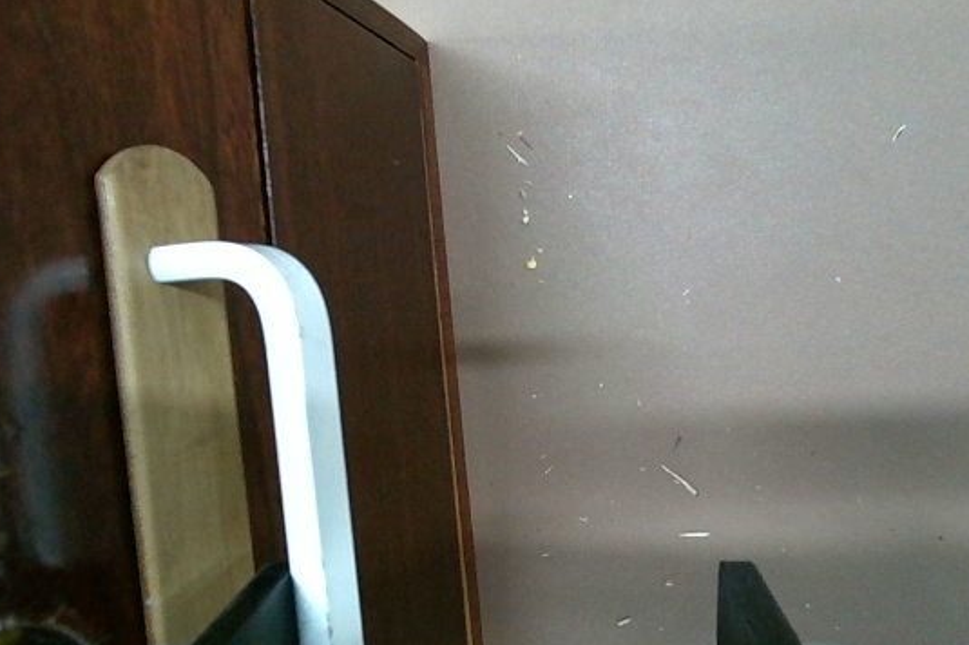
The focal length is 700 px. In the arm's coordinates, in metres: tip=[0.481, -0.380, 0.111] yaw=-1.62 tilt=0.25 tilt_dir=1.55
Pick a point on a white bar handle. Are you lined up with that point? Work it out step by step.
White bar handle: pixel (283, 288)
Where the gripper would land: (604, 448)
Offset right in the picture ≈ -0.033 m
Offset up in the picture ≈ 0.071 m
Picture right, in the arm's axes = (cos(yaw), sin(yaw)) = (cos(-1.62), sin(-1.62)) = (-0.049, -0.999)
Picture up, in the arm's axes = (-sin(yaw), cos(yaw)) = (0.999, -0.049)
Move = offset right · picture right + offset up · picture up = -0.033 · (-0.049, -0.999) + 0.071 · (0.999, -0.049) = (0.073, 0.029) m
Goal = tip + move = (0.481, -0.380) + (0.073, 0.029) = (0.554, -0.351) m
Length of the move = √(0.073² + 0.029²) = 0.079 m
Lined up (within 0.02 m)? 0.079 ≥ 0.02, so no
